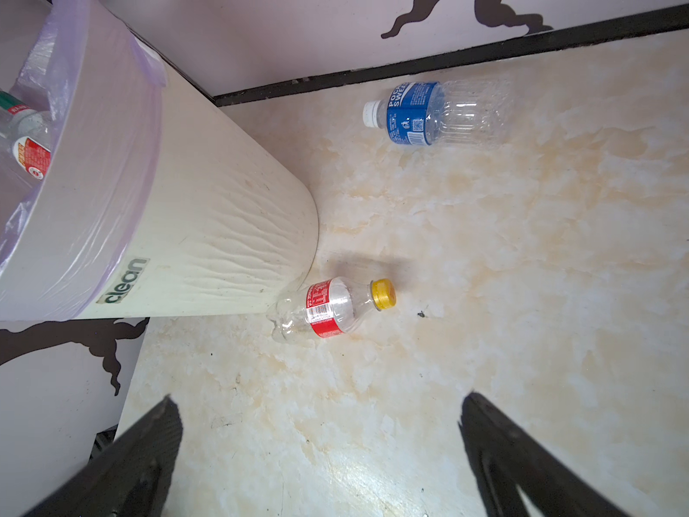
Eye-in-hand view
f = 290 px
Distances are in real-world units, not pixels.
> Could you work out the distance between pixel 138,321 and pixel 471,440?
The real-world distance between pixel 138,321 and pixel 471,440 is approximately 0.745 metres.
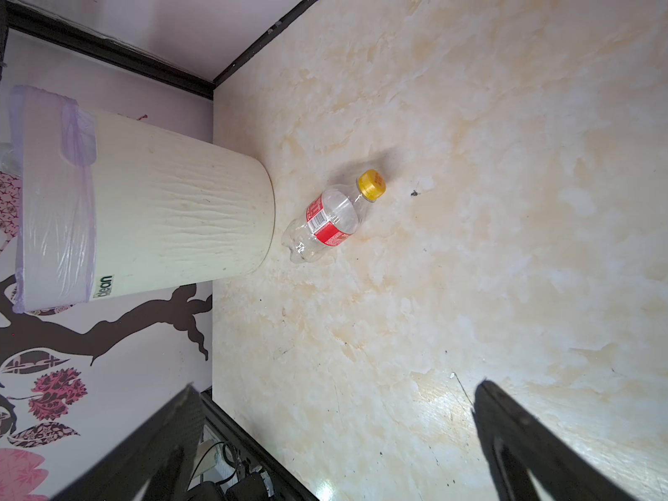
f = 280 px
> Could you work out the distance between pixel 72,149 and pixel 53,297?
The real-world distance between pixel 72,149 and pixel 53,297 is approximately 0.158 metres.
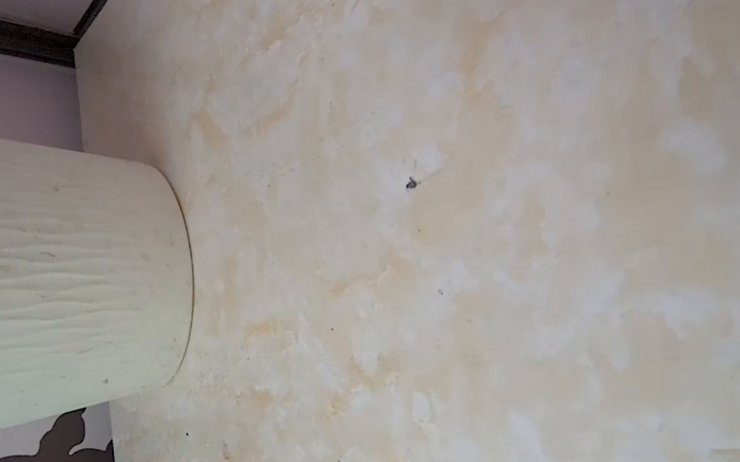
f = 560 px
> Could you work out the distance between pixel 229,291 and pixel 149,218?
The real-world distance between pixel 229,291 and pixel 149,218 is approximately 0.102 metres.
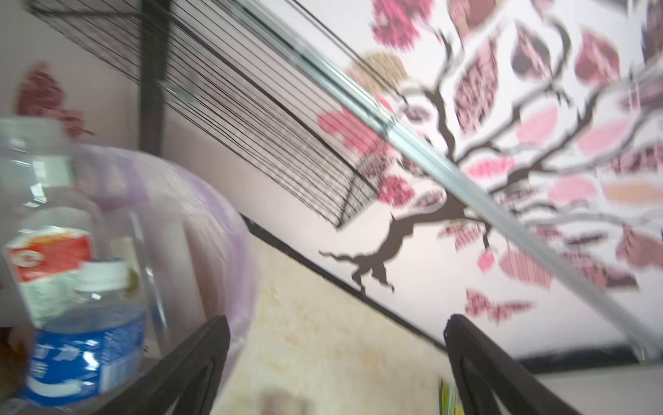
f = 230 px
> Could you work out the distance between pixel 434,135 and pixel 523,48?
The real-world distance between pixel 434,135 and pixel 523,48 is approximately 0.145 metres.
